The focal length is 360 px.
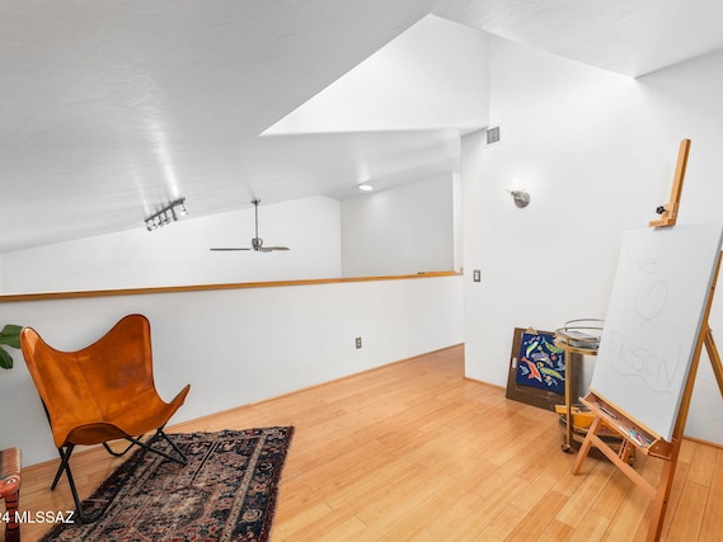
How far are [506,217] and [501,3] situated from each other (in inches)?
75.1

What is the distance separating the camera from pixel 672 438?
1458mm

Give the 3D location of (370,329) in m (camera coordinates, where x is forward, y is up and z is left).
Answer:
(4.07, -0.66, -0.10)

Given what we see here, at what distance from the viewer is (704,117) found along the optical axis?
218cm

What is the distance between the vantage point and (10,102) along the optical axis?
4.62 feet

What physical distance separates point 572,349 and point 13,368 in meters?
3.38

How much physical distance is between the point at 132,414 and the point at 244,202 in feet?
13.7

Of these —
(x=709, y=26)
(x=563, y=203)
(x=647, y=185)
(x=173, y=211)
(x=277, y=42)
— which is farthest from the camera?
(x=173, y=211)

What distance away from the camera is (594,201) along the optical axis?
2674mm

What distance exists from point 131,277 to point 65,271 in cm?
89

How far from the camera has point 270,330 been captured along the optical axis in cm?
329

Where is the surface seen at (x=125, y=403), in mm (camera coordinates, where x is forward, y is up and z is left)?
(2280, -822, 1470)

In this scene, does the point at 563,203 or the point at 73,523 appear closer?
the point at 73,523

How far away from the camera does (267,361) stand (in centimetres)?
327

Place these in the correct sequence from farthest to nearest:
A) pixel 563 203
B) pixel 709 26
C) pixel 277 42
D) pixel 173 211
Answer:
pixel 173 211, pixel 563 203, pixel 709 26, pixel 277 42

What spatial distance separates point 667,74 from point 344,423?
329 centimetres

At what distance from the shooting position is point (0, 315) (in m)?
2.20

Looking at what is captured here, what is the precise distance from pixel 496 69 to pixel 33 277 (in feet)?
23.1

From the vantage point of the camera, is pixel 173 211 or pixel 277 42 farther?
pixel 173 211

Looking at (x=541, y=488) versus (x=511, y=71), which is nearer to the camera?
(x=541, y=488)

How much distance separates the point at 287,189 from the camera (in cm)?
541

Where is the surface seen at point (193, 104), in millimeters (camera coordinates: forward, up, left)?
(1889, 864, 868)

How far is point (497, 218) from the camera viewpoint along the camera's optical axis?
3307mm
